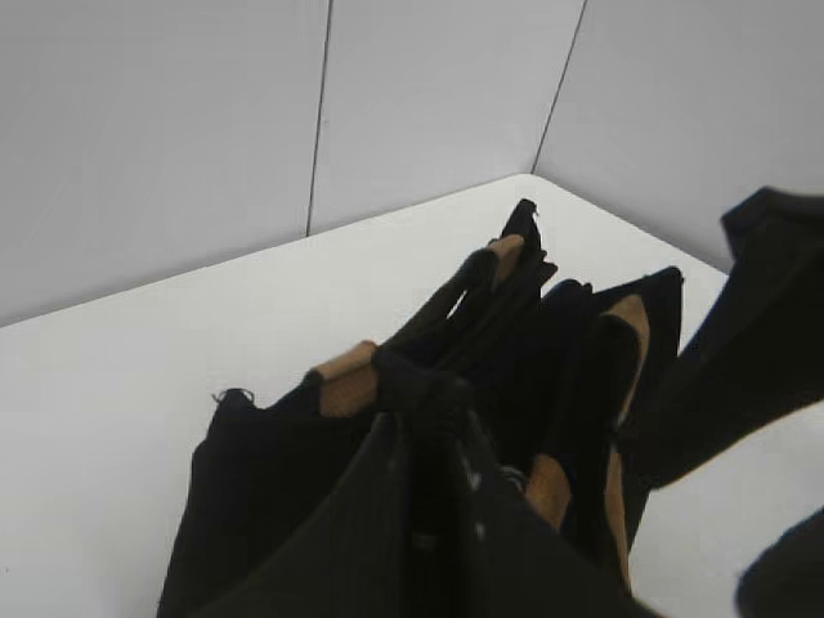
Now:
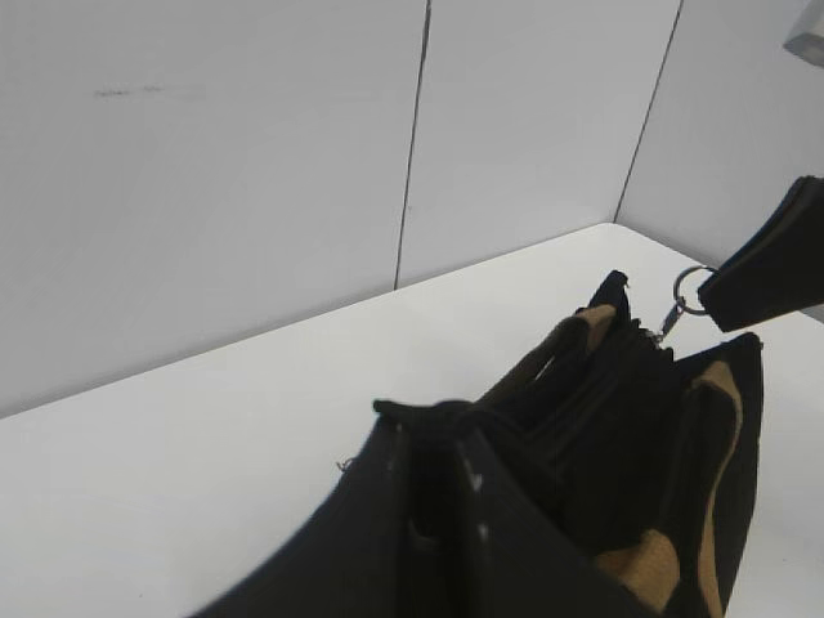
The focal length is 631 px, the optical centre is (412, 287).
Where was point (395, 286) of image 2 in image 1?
[308, 232]
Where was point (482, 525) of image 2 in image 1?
on the gripper
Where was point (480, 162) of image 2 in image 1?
[397, 102]
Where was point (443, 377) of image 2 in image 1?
[357, 325]
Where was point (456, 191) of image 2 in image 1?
[372, 131]
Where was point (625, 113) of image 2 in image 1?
[544, 60]
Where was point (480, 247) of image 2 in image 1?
[398, 194]
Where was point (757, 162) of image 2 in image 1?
[669, 114]
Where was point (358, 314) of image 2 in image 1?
[267, 261]
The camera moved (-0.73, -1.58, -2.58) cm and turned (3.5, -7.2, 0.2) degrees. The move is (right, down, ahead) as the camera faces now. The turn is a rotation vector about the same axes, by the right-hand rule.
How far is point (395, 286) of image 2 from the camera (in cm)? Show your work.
Same point in image 1: (308, 232)
Lens distortion: small
Without the rotation = (308, 232) rotated by (-3.5, 7.2, -0.2) degrees = (388, 271)
Parallax in y = 271 − 286 = -15 px
Pixels from centre = 271 − 287 = -16 px
Depth = (focal length × move down − pixels from centre × move ahead) ÷ parallax = (631 × (-1.58) − (-16) × (-2.58)) ÷ (-15) = (-996.98 − 41.28) ÷ (-15) = -1038.26 ÷ (-15) = 69.2 cm
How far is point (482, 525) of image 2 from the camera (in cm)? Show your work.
Same point in image 1: it moves with the camera, so can't triangulate
Depth by eye ≈ 8.0 cm
